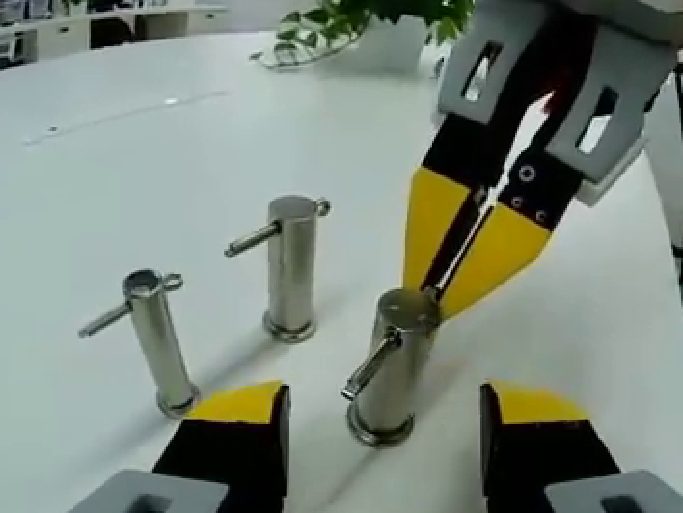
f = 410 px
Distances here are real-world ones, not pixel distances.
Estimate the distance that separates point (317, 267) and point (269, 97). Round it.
About 36cm.
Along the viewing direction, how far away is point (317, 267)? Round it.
Approximately 23cm.
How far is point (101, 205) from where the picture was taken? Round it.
That's 25cm.
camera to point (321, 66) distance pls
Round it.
About 74cm from the camera.
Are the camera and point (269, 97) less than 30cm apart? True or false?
false
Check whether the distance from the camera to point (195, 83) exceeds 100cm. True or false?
false
